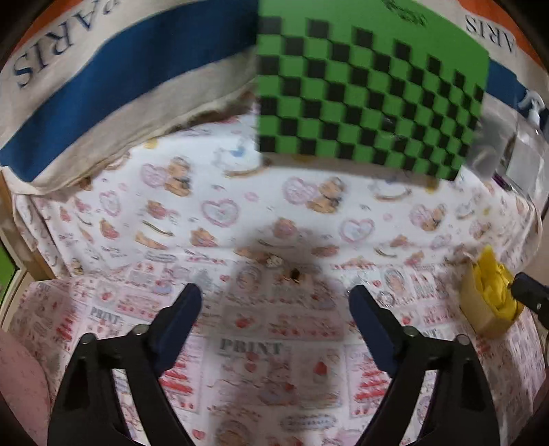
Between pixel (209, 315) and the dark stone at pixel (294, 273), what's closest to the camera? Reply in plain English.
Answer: Comparing how far pixel (209, 315) and the dark stone at pixel (294, 273) are from the camera, the nearer is pixel (209, 315).
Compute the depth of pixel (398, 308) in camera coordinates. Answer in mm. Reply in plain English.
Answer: The distance between the lens and pixel (398, 308) is 194mm.
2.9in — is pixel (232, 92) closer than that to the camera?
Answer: No
